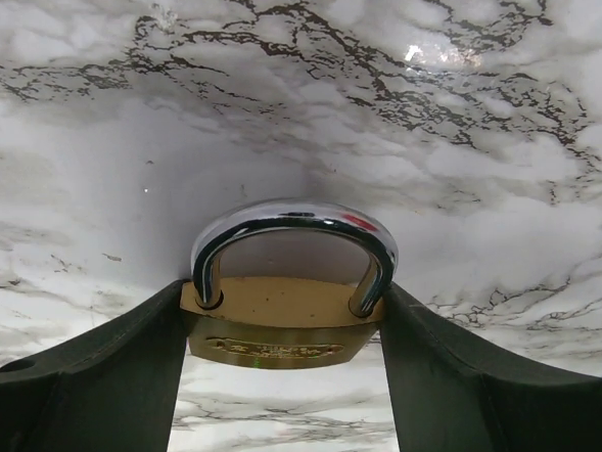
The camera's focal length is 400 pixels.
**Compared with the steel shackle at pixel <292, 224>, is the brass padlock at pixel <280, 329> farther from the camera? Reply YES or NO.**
YES

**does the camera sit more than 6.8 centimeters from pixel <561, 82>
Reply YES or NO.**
YES

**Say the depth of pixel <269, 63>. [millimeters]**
The camera is 94 millimeters from pixel <269, 63>.

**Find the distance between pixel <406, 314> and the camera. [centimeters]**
10.7 centimeters, roughly.

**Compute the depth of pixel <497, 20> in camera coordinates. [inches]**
About 3.5 inches.

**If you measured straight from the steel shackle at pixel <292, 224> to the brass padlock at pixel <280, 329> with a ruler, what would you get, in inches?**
It's about 1.8 inches.

